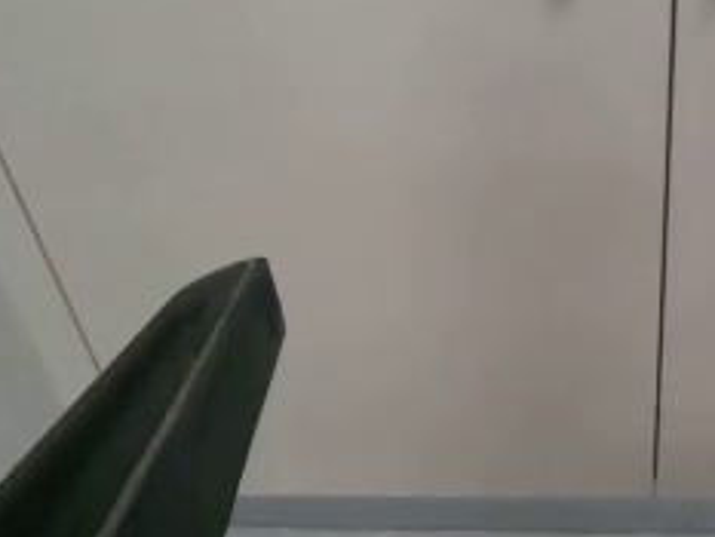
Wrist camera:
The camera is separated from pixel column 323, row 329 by 27.5 inches.
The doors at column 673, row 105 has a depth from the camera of 21.3 inches.
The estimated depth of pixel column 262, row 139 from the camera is 24.1 inches.
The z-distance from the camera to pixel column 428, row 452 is 29.9 inches.
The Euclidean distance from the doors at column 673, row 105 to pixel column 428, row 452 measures 13.4 inches.
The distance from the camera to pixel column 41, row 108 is 24.9 inches.
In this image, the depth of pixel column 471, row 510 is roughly 34.0 inches.
